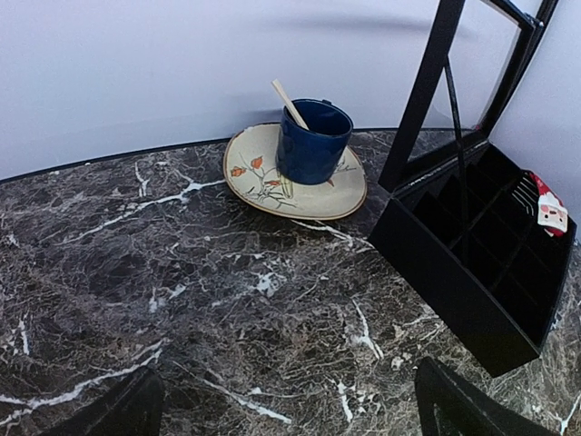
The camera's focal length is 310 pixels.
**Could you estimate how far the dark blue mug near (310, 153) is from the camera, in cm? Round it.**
37 centimetres.

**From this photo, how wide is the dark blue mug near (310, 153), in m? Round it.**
0.08 metres.

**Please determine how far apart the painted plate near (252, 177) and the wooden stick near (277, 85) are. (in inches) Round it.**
5 inches.

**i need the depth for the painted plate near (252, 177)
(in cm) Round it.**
41 centimetres.

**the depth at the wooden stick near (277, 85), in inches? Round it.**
14 inches.

